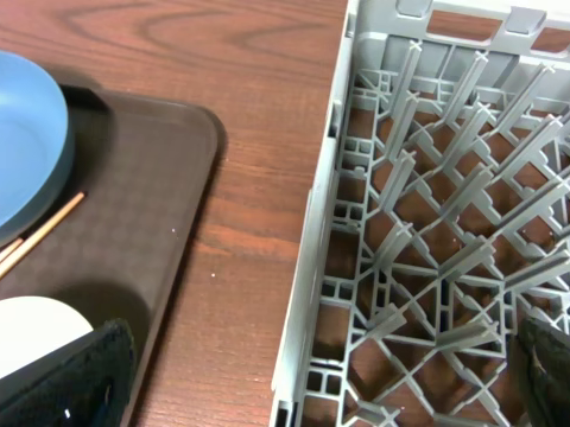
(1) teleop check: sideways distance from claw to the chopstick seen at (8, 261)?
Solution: 0.245 m left
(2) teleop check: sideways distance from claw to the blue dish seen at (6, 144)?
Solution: 0.286 m left
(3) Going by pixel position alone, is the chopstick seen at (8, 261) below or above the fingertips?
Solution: above
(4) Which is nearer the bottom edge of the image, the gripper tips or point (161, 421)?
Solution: point (161, 421)
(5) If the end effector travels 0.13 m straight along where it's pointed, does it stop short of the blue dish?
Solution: yes
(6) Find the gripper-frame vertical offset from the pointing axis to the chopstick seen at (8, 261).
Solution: 0.091 m down
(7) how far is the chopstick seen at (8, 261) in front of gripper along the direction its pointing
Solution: 0.186 m
